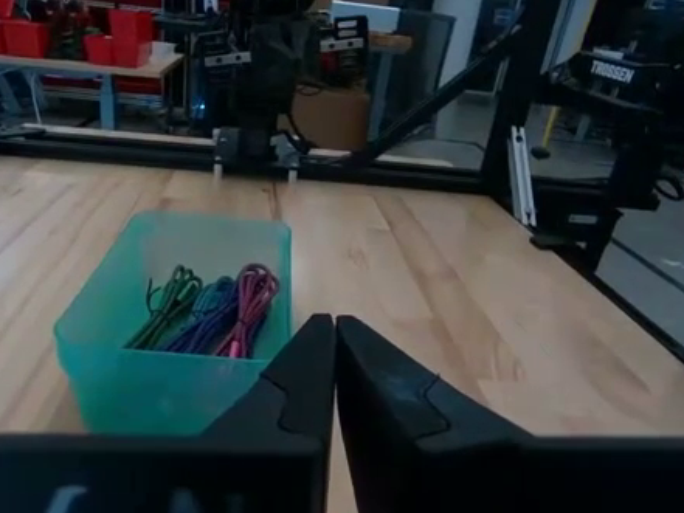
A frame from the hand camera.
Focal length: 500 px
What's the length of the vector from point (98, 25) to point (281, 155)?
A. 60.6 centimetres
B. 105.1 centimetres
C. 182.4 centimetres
C
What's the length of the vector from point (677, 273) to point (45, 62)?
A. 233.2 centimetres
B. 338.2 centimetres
B
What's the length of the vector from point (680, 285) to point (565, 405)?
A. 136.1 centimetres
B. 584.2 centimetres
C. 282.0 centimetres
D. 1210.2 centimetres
C
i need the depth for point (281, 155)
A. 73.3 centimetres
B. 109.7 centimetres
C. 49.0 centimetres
A
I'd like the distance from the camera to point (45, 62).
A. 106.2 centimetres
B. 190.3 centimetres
B
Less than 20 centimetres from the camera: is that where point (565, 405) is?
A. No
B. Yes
A
